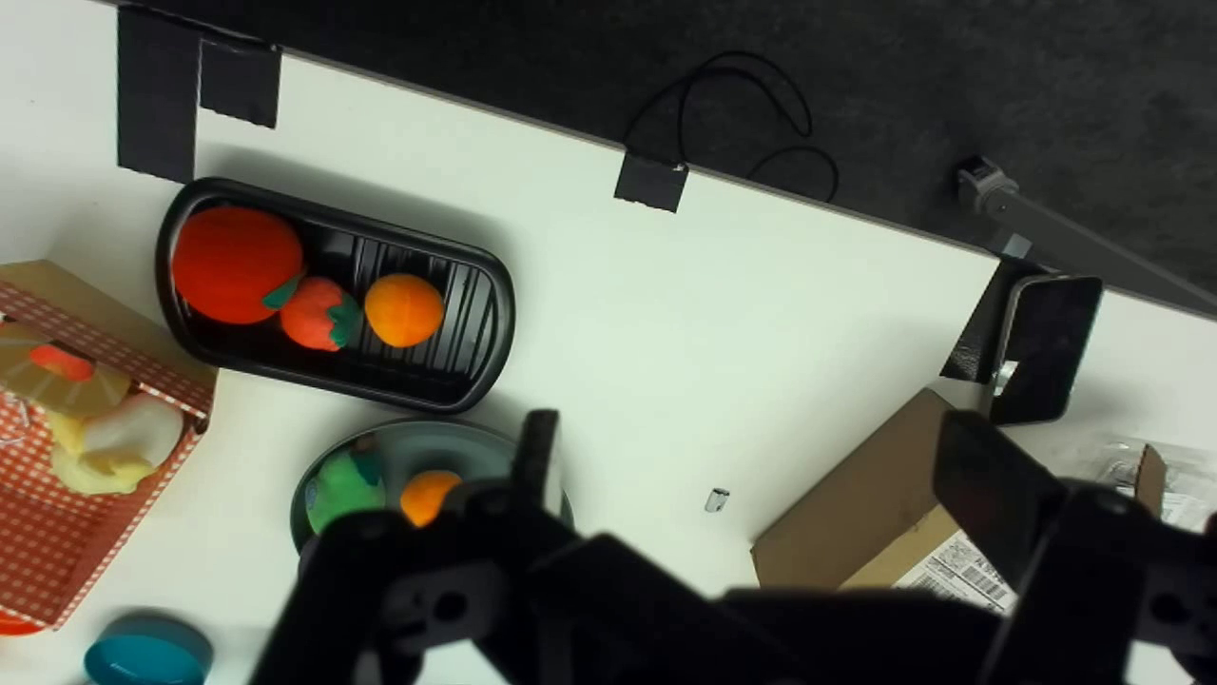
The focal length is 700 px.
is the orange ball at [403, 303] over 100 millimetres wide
No
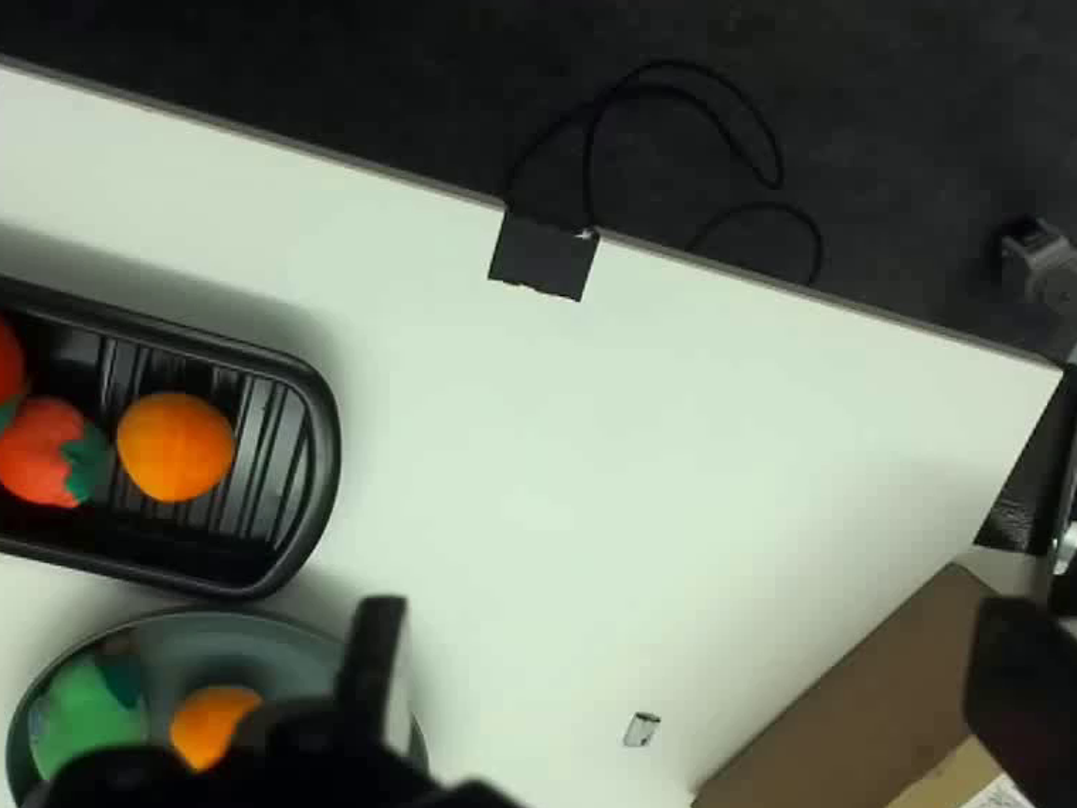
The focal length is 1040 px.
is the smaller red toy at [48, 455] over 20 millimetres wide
Yes
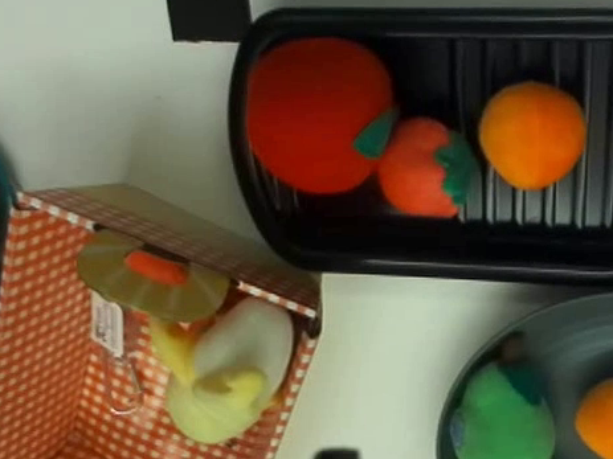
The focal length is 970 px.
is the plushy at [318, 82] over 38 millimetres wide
Yes
